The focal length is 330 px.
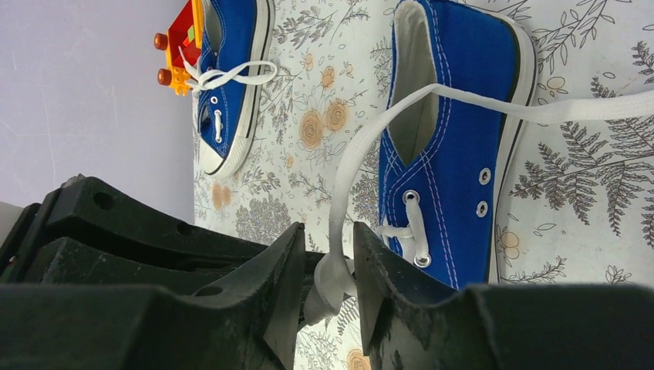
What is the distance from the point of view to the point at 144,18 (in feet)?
2.10

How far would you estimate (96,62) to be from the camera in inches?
23.67

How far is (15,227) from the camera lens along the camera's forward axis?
115 millimetres

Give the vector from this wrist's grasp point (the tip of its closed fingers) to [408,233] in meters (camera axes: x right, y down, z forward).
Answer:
(0.043, 0.006, 0.031)

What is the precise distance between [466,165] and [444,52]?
0.05 m

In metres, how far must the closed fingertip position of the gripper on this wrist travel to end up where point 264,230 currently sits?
0.30

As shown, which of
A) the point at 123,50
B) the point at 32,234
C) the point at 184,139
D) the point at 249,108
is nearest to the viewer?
the point at 32,234

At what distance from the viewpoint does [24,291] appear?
3.4 centimetres

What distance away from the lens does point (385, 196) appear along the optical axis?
7.67 inches

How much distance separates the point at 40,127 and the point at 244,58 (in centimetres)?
44.0

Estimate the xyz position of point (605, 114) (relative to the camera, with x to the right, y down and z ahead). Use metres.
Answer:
(0.134, -0.036, 0.161)

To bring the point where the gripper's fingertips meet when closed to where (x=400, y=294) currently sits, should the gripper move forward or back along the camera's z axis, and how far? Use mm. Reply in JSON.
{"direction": "back", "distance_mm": 79}

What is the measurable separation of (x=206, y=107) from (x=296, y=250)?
381mm

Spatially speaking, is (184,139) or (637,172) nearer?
(637,172)

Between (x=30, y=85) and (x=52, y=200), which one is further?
(x=30, y=85)

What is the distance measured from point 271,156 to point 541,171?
29.7 centimetres

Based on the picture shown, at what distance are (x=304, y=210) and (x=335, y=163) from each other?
0.07m

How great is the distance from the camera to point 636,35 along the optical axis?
15.1cm

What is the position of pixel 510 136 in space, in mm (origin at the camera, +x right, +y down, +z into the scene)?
(97, -28, 178)

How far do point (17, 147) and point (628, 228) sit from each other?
779 mm

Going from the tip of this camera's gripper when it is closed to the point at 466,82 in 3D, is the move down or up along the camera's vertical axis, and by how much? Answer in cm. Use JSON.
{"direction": "up", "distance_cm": 6.8}

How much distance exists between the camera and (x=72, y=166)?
0.60 metres

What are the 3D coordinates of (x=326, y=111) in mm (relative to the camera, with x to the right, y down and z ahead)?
(-3, -75, 324)

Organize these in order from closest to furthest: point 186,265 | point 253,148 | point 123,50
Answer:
point 186,265 < point 253,148 < point 123,50

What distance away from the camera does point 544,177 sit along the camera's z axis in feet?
0.60

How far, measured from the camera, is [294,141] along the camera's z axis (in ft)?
1.21

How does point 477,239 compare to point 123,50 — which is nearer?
point 477,239
